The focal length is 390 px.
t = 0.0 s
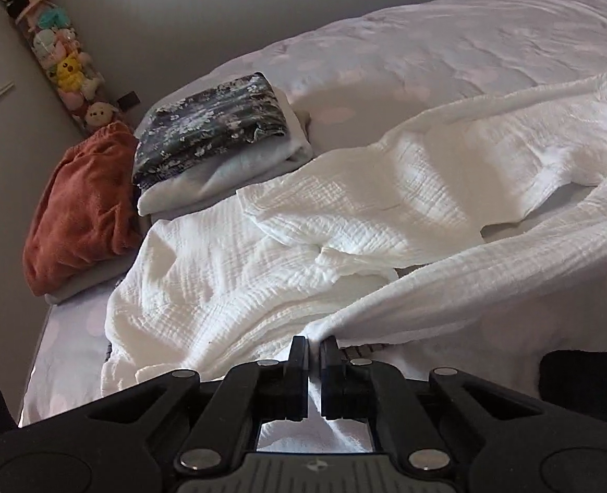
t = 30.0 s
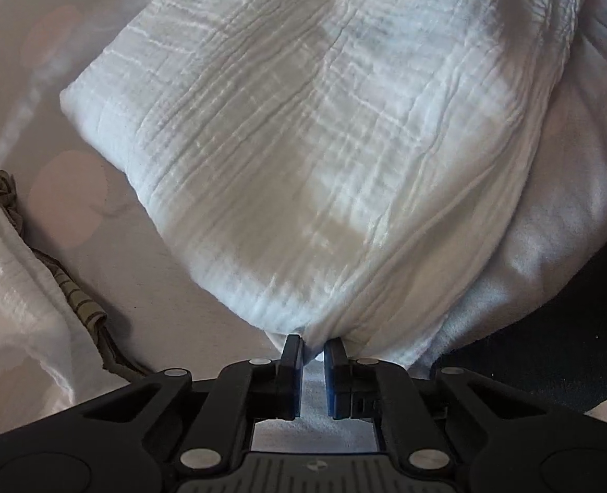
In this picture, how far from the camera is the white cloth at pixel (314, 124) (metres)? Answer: 0.169
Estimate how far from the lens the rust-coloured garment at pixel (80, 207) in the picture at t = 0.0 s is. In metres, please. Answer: 0.553
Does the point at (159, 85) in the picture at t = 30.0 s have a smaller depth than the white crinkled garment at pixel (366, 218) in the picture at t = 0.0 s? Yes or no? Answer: yes
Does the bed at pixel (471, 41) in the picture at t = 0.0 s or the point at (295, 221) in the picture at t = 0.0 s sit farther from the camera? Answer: bed at pixel (471, 41) in the picture at t = 0.0 s
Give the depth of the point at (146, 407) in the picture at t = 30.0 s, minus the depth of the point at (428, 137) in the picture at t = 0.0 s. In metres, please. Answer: -0.466
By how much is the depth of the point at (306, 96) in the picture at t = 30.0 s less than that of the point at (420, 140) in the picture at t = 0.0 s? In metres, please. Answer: 0.326
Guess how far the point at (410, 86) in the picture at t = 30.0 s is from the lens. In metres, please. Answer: 0.153
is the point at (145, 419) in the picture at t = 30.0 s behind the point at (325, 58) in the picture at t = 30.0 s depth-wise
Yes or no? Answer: no
